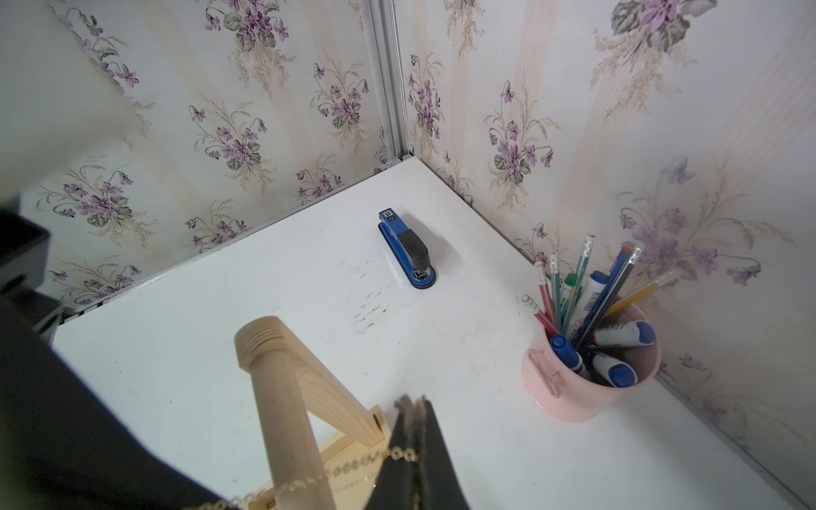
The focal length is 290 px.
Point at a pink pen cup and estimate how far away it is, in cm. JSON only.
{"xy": [570, 397], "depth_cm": 26.5}
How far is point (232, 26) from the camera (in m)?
0.436
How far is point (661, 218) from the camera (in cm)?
28.4
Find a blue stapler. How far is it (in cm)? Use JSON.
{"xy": [406, 245], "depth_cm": 42.4}
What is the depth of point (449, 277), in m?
0.446
